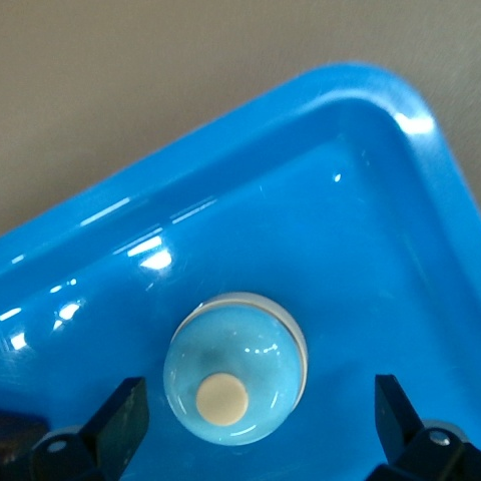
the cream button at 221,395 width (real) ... 1.9cm
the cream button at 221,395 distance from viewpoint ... 14.4cm
